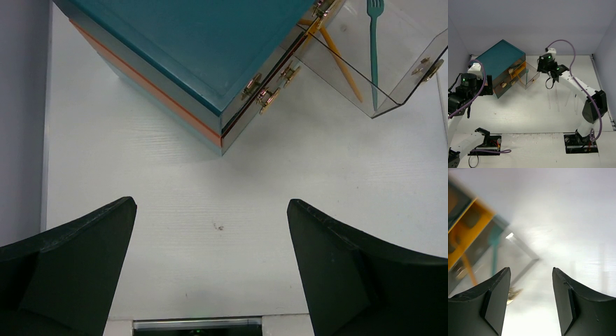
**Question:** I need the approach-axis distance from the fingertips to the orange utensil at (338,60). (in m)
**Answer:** 0.226 metres.

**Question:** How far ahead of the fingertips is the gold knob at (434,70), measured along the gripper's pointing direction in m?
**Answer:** 0.225 metres.

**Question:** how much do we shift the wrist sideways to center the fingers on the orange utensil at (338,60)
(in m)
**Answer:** Right: 0.142 metres.

